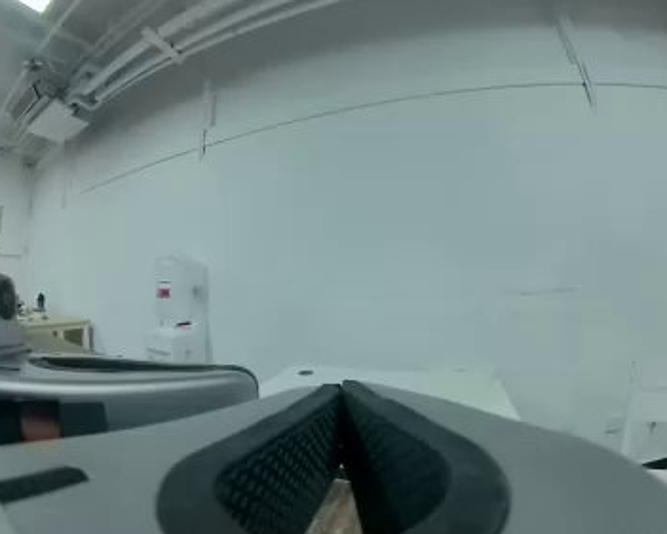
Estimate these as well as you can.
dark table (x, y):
No dark table in view
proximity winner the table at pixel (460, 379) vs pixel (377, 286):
table at pixel (460, 379)
